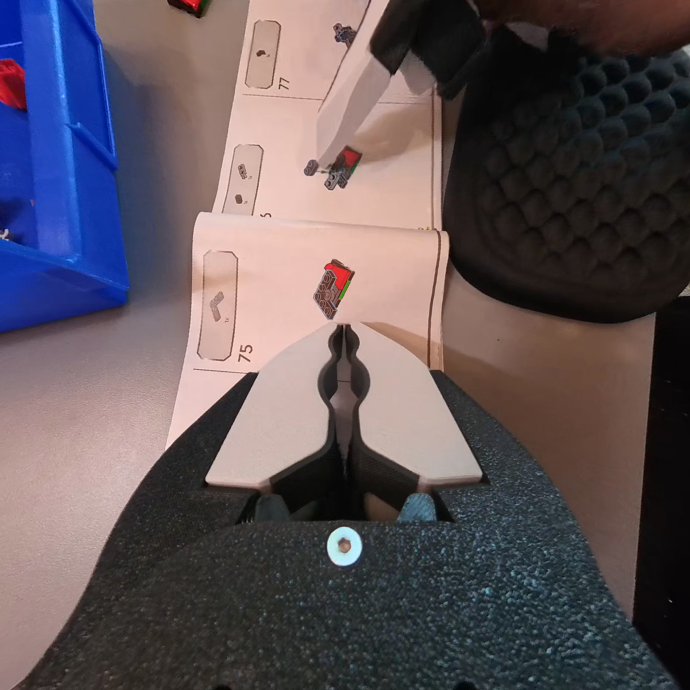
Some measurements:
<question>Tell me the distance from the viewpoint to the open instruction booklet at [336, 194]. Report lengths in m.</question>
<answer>From where the picture was taken, the open instruction booklet at [336, 194] is about 0.165 m away.</answer>
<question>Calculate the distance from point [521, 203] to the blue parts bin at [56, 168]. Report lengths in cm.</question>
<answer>In the real scene, point [521, 203] and the blue parts bin at [56, 168] are separated by 20.0 cm, point to point.</answer>
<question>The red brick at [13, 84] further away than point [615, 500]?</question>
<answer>yes</answer>
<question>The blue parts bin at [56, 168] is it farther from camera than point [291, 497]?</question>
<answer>yes</answer>
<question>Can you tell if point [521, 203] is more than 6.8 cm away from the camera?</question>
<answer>yes</answer>
